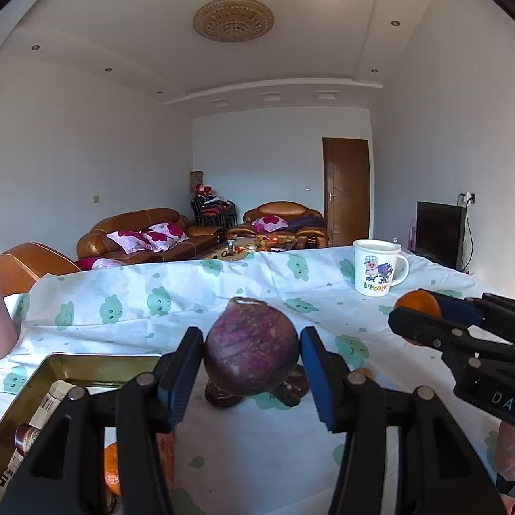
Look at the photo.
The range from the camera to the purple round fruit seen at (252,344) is 4.0 inches.
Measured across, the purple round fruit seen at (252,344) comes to 1.6 inches.
